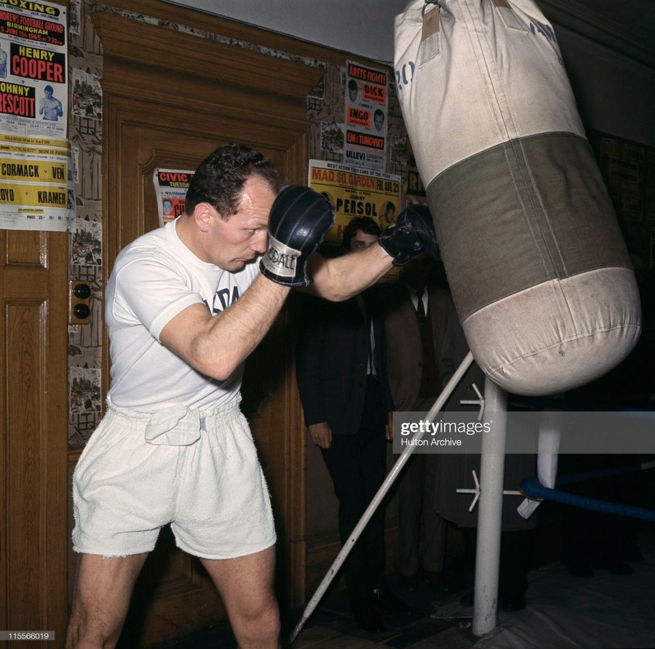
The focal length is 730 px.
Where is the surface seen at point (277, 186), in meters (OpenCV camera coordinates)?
(-0.14, -0.39, 2.04)

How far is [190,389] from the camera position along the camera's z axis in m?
2.05

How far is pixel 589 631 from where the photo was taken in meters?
2.70

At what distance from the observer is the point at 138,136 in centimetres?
296

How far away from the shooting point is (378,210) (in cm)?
395

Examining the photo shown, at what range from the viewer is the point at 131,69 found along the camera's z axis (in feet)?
9.44

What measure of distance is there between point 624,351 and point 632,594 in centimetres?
232

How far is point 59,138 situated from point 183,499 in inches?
57.8

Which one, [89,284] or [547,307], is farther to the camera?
[89,284]

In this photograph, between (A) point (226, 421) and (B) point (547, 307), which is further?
(A) point (226, 421)

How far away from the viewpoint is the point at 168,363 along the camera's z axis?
6.61 feet

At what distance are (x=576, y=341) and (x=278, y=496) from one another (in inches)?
89.3

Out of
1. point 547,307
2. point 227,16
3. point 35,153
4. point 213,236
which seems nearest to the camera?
point 547,307

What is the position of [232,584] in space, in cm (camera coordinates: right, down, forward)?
(-27, 73, 205)

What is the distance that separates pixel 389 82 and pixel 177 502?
8.96 feet

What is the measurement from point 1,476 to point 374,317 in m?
1.83

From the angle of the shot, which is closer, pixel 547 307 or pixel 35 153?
pixel 547 307

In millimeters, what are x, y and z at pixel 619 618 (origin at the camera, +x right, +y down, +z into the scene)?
(1189, 1197, 2965)

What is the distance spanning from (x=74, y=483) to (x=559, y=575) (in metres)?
2.77

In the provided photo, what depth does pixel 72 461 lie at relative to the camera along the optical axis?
279cm

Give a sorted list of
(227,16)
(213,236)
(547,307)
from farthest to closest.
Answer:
(227,16) > (213,236) > (547,307)

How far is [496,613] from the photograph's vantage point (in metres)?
2.97

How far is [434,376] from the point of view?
372 centimetres
